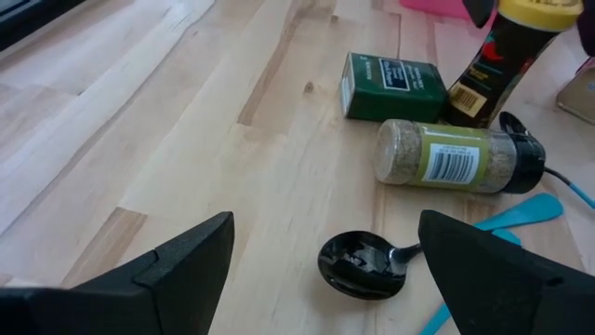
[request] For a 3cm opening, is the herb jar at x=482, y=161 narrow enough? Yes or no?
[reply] No.
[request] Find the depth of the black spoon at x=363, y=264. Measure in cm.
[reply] 15.8cm or so.
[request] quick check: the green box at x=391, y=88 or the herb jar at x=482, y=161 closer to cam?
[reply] The herb jar, I think.
